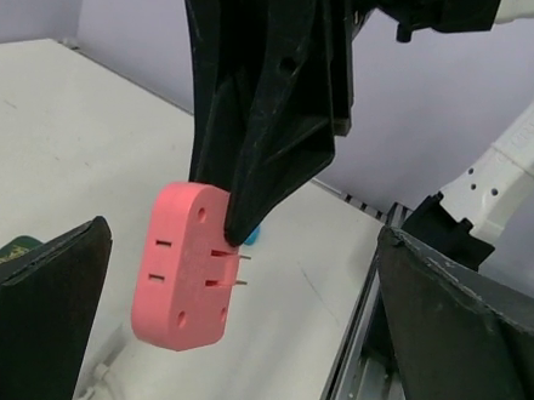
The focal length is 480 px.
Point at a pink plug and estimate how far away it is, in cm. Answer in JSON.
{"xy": [188, 268], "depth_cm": 17.7}
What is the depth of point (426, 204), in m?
0.515
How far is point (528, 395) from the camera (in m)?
0.065
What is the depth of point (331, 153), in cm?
24.4
